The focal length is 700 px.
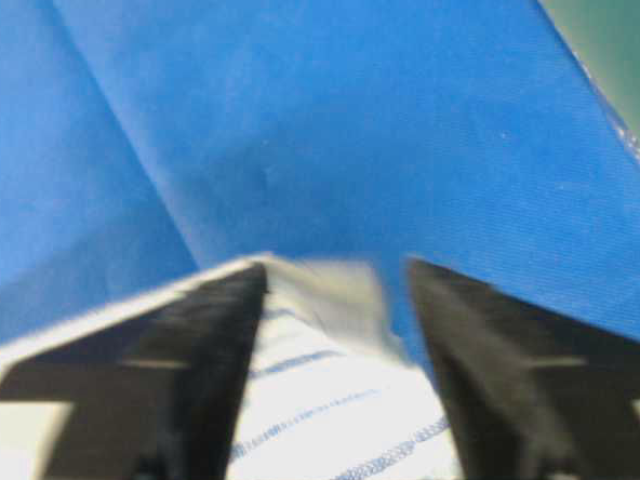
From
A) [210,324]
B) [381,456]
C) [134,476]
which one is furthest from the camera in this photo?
[381,456]

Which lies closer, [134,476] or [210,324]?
[134,476]

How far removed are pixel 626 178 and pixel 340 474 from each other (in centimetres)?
14.9

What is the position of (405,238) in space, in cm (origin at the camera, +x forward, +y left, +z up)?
(25.8, -3.2, 0.1)

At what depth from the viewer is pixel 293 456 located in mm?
239

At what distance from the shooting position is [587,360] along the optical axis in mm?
95

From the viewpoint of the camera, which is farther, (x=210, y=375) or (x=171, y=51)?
(x=171, y=51)

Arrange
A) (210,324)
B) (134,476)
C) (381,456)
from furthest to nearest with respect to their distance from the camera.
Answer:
(381,456) > (210,324) > (134,476)

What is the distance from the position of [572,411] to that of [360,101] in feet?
0.66

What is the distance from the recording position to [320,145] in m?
0.27

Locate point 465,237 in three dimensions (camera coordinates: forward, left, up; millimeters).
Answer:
(257, -53, 1)

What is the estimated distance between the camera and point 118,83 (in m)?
0.28

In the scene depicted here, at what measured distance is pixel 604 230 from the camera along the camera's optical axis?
256 mm

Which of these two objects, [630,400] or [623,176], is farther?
[623,176]

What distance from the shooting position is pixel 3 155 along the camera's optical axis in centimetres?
27.7

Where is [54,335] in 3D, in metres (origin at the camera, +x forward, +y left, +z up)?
(0.251, 0.095, -0.034)

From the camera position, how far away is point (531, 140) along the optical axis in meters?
0.26

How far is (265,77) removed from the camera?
0.28 m

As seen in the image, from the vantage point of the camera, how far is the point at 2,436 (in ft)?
0.26

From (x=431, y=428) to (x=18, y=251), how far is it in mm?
168

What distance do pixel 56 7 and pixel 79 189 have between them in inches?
3.11

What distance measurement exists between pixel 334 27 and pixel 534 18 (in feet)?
0.26

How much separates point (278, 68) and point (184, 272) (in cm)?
8.8
